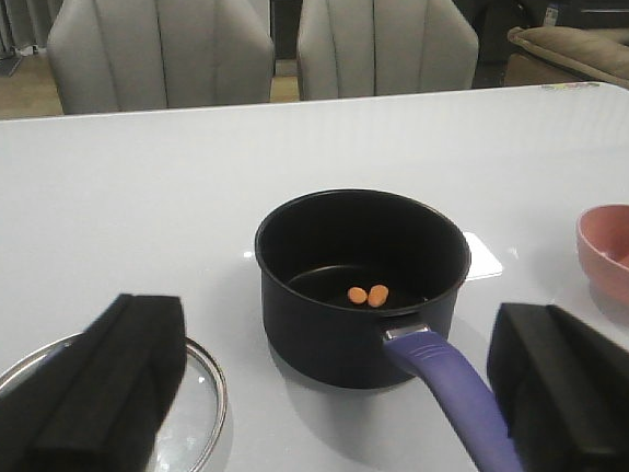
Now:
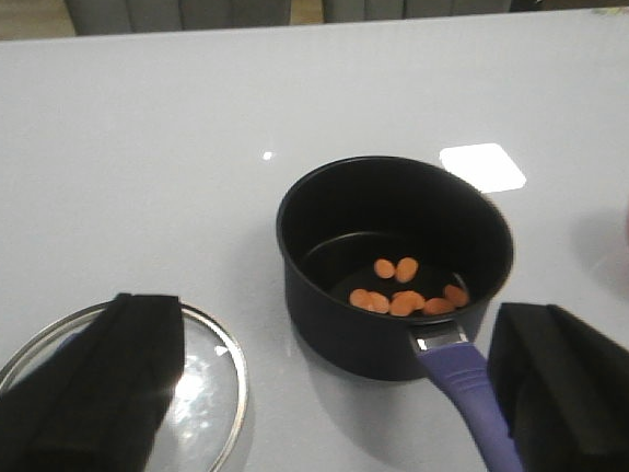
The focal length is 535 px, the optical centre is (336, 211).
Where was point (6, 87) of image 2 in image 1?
[1, 156]
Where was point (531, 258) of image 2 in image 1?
[494, 284]
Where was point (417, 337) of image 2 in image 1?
[385, 330]
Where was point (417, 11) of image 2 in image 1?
[386, 93]
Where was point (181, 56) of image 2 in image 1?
[167, 128]
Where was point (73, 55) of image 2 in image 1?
[67, 130]
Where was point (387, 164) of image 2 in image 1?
[355, 196]
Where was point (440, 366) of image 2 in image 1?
[405, 347]
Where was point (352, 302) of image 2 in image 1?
hidden
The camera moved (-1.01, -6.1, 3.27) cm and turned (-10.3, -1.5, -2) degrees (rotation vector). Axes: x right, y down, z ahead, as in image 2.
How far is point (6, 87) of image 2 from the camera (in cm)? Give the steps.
In image 1: (1, 156)
Lens distortion: small
With the camera's turn undone = (1, 156) rotated by (10.3, 1.5, 2) degrees = (12, 46)
Shift in y = 46 - 87 = -41 px
Pixels from centre = 46 - 211 = -165 px
Depth = (focal length × move down - pixels from centre × move ahead) / shift = (535 × (-6.1) - (-165) × 3.27) / (-41) = (-3263.5 - (-539.55)) / (-41) = -2723.95 / (-41) = 66.4 cm
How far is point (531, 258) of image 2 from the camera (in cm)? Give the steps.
In image 1: (494, 284)
Lens distortion: small
With the camera's turn undone = (494, 284) rotated by (10.3, 1.5, 2) degrees = (507, 193)
Shift in y = 193 - 258 = -65 px
Pixels from centre = 193 - 211 = -18 px
Depth = (focal length × move down - pixels from centre × move ahead) / shift = (535 × (-6.1) - (-18) × 3.27) / (-65) = (-3263.5 - (-58.86)) / (-65) = -3204.64 / (-65) = 49.3 cm
